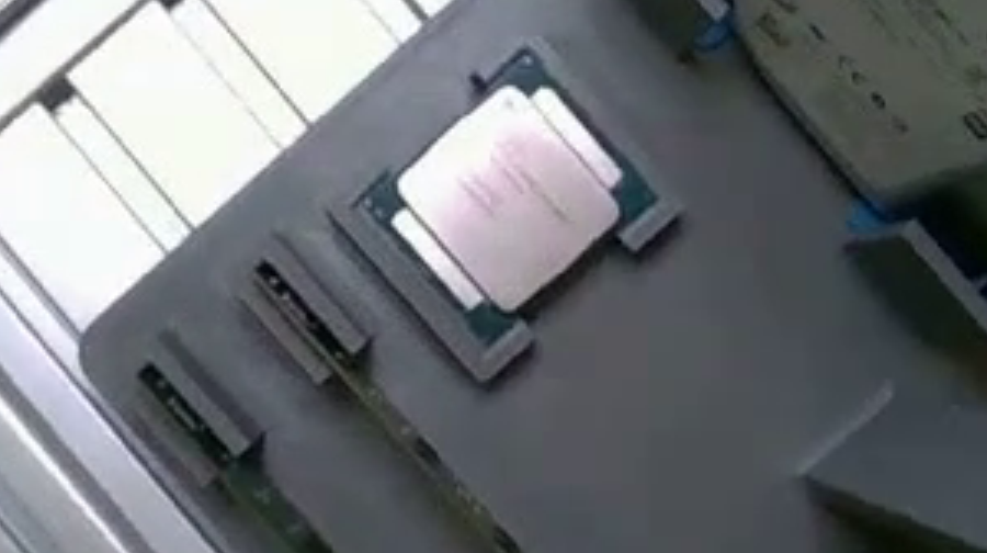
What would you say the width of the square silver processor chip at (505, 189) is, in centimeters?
4.2 cm
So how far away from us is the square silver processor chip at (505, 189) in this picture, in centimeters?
30.3 cm
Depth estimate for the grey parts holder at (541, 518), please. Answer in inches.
12.6 in
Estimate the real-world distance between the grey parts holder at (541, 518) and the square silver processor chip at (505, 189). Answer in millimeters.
81 mm
